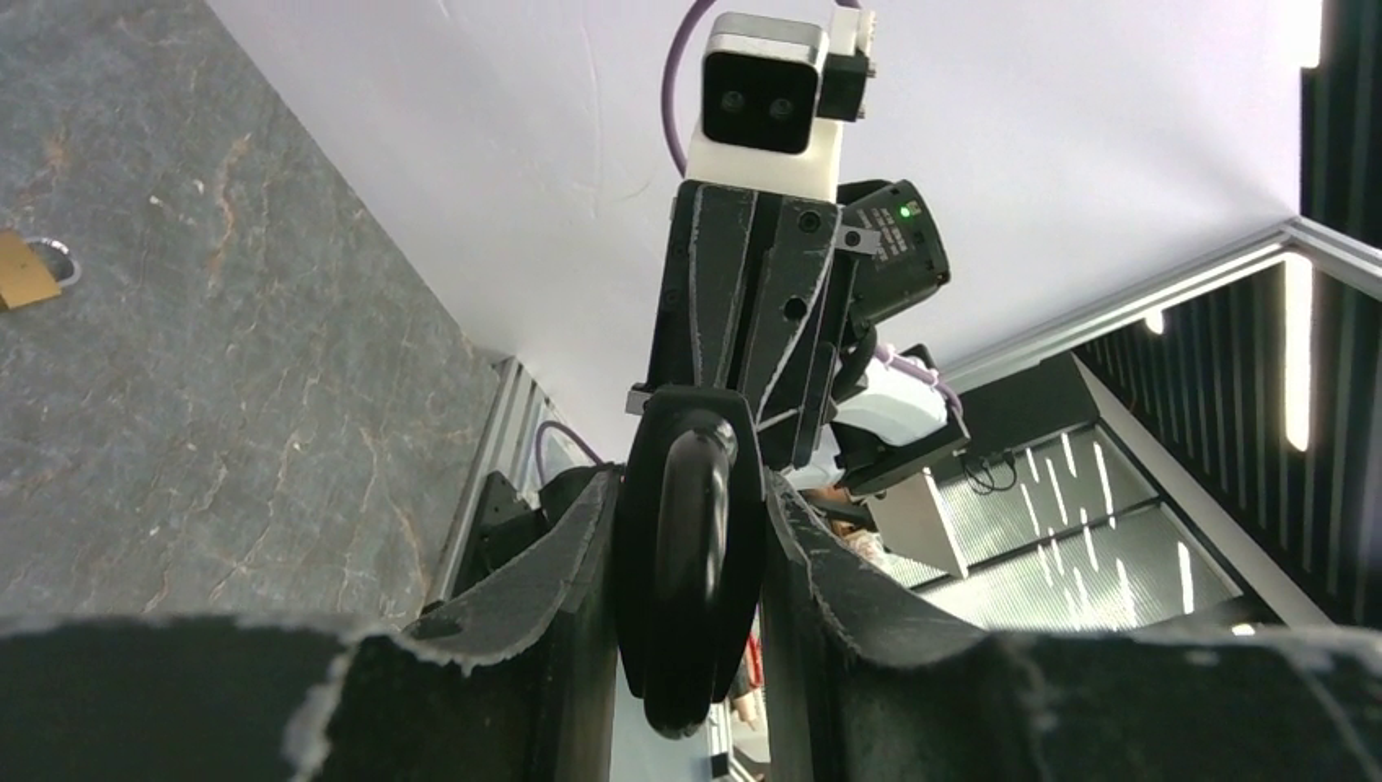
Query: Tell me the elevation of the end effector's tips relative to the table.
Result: About 331 millimeters
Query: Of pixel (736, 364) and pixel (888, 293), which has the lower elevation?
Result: Pixel (736, 364)
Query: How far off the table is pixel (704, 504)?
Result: About 342 millimeters
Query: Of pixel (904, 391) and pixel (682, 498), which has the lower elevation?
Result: Pixel (682, 498)
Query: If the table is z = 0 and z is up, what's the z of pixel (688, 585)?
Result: About 337 millimeters
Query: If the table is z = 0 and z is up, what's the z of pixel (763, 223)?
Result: About 363 millimeters
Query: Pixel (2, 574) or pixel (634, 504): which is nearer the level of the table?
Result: Pixel (2, 574)
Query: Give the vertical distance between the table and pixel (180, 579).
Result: About 0 millimeters
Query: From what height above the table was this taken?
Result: About 370 millimeters
